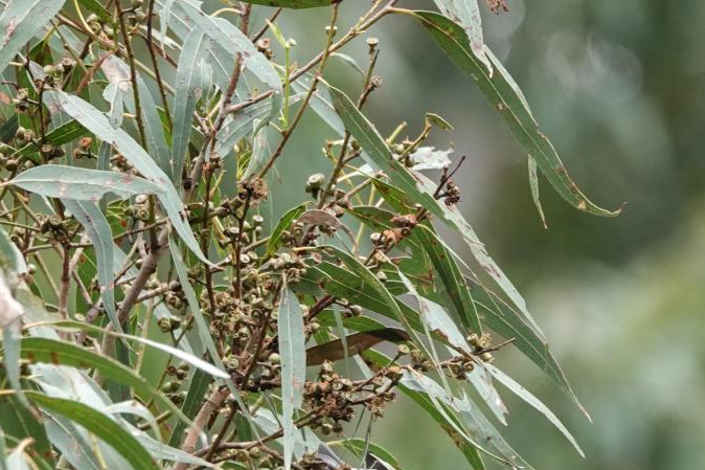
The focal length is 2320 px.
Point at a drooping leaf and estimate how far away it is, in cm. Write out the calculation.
Pixel: (507, 107)
Edges: (432, 12), (603, 215)
Apparent size = √((603 − 432)² + (215 − 12)²) = 265 px
Actual size ≈ 16.8 cm
Distance from the camera = focal length × actual size ÷ apparent size = 2320 × 16.8 ÷ 265 = 147.1 cm
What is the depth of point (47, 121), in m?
1.508
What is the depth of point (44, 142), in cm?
145.5
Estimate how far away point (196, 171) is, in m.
1.427
